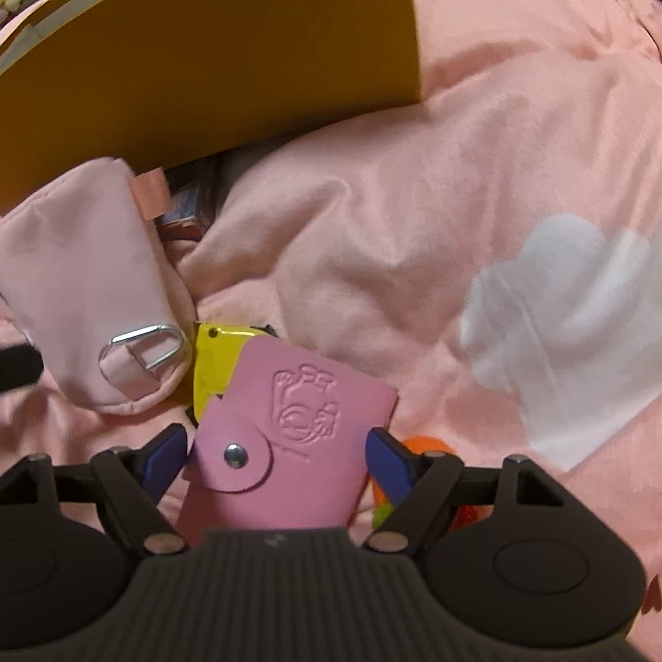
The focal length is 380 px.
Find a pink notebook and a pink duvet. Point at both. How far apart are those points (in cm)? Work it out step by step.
Pink notebook: pixel (278, 451), depth ≈ 13.4 cm
Pink duvet: pixel (487, 247), depth ≈ 13.6 cm
Offset in the image plane ≈ 11.6 cm
Depth offset = 13.6 - 13.4 = 0.2 cm
Straight-line distance = √(offset in the image plane² + depth offset²) = √(11.6² + 0.2²) = 11.6 cm
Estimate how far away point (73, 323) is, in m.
0.165
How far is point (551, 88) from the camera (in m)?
0.110
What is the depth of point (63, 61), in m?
0.124
